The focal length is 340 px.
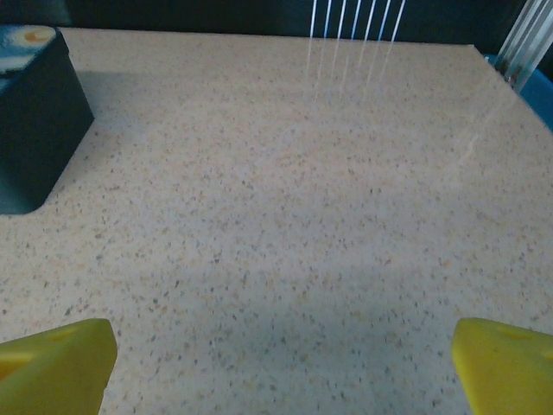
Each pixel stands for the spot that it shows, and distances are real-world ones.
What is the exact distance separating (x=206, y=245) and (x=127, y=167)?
10.3 centimetres

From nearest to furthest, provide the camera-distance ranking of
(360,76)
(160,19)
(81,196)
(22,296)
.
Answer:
1. (22,296)
2. (81,196)
3. (360,76)
4. (160,19)

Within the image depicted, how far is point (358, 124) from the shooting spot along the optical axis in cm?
32.5

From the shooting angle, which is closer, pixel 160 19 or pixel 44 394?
pixel 44 394

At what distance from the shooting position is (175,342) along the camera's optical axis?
18.2cm

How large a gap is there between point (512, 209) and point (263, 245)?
19.8cm

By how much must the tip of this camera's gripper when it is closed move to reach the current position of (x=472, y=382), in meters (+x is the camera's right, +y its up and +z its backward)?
(0.048, -0.009, 0.008)

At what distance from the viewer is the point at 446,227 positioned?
0.806 ft

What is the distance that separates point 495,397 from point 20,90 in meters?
0.28

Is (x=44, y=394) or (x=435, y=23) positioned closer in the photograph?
(x=44, y=394)

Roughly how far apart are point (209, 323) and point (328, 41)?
0.40m

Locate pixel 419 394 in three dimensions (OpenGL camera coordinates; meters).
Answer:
(0.073, -0.094, -0.171)

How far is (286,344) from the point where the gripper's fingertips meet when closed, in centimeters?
10.0

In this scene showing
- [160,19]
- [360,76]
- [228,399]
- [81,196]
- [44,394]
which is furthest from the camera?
[160,19]

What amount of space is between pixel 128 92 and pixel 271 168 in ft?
0.60

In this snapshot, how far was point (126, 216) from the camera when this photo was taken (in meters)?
0.24

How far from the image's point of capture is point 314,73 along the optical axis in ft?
1.27

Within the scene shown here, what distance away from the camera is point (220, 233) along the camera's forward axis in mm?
232

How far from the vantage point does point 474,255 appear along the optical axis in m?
0.23

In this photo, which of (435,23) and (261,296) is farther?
(435,23)

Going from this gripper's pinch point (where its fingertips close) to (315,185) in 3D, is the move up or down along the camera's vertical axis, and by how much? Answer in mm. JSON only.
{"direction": "up", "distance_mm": 55}

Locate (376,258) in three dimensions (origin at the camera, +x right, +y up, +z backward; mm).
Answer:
(66, -31, -225)

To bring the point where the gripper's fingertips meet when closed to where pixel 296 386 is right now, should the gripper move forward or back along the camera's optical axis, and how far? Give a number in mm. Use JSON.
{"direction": "forward", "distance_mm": 79}

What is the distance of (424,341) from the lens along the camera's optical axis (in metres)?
0.19

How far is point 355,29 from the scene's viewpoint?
447mm

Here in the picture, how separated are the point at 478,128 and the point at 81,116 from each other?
1.209 ft

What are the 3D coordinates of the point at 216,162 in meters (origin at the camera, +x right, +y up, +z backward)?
(-0.050, 0.040, -0.278)
